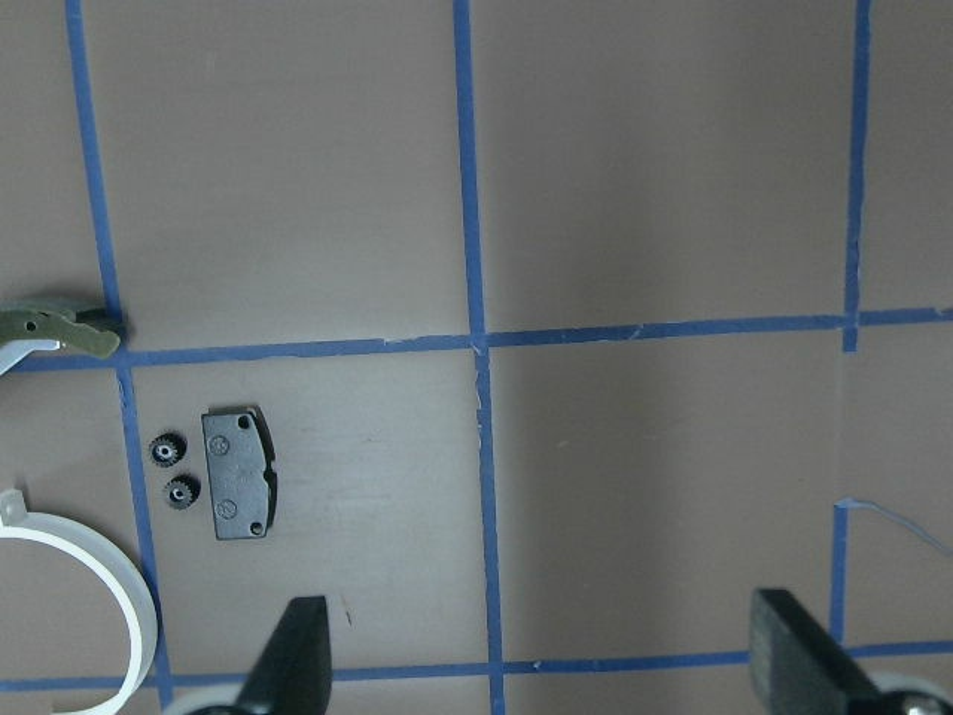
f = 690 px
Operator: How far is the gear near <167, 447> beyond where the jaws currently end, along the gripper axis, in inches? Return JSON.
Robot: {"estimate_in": 11.7}
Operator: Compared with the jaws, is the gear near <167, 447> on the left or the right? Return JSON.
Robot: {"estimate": "left"}
